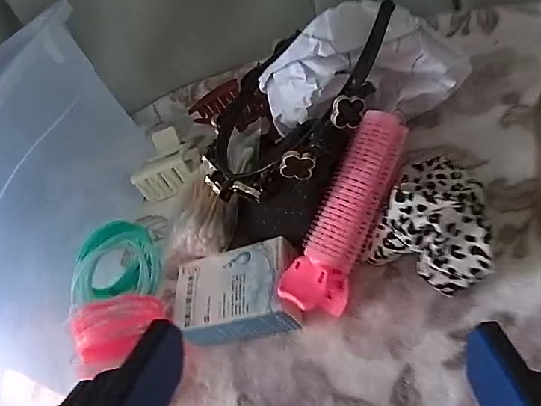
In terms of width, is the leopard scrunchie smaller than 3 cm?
No.

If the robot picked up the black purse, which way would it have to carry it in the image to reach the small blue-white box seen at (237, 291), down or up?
Down.

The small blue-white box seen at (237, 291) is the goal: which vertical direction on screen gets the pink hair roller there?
Down.

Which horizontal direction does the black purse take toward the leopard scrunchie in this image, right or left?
Right.

